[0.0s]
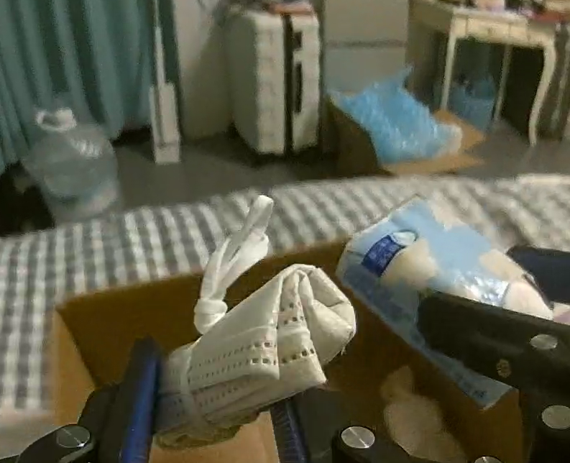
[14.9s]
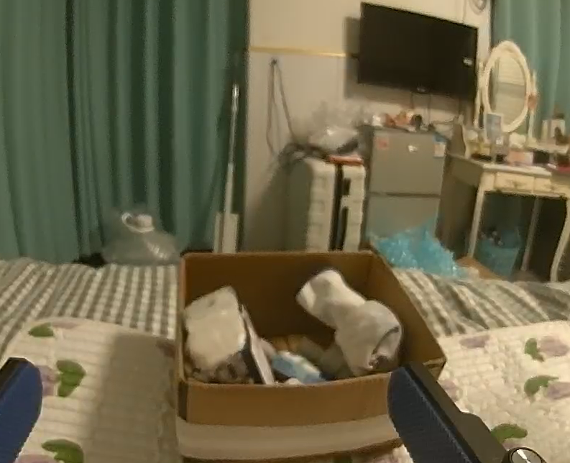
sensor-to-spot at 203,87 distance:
218.5 centimeters.
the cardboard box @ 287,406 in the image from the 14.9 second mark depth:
30.6 centimeters.
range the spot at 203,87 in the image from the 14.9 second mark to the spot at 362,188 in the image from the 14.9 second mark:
96.3 centimeters.
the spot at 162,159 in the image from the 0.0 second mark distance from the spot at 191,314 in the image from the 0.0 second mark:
184.2 centimeters.
